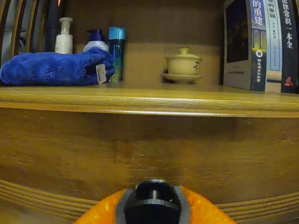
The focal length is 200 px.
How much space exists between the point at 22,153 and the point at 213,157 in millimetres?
163

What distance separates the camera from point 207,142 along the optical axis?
0.484 ft

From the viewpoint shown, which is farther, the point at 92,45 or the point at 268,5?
the point at 92,45

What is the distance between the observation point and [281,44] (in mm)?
297

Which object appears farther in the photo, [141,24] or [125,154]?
[141,24]

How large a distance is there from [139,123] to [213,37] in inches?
18.45

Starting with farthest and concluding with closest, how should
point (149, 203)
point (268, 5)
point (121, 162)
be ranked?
point (268, 5)
point (121, 162)
point (149, 203)

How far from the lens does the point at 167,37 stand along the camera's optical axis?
51.3 centimetres

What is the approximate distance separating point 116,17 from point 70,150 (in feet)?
1.638

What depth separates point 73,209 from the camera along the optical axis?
15.6cm

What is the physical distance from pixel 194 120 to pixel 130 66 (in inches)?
16.39

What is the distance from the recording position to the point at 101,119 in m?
0.146

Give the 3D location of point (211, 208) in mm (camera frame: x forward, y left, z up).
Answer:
(113, -39, -71)

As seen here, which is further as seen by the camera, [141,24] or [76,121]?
[141,24]

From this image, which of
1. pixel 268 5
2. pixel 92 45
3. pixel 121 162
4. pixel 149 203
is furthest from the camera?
pixel 92 45

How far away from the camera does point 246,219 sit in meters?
0.155

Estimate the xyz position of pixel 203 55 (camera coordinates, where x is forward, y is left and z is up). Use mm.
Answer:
(512, -143, 172)

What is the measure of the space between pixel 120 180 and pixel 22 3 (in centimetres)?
42.9

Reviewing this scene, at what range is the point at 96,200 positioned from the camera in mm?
156

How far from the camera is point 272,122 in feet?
0.477

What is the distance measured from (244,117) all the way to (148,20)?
47.9 cm

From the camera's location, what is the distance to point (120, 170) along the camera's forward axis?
152 mm

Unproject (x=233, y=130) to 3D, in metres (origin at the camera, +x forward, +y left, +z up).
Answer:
(0.146, -0.064, -0.017)
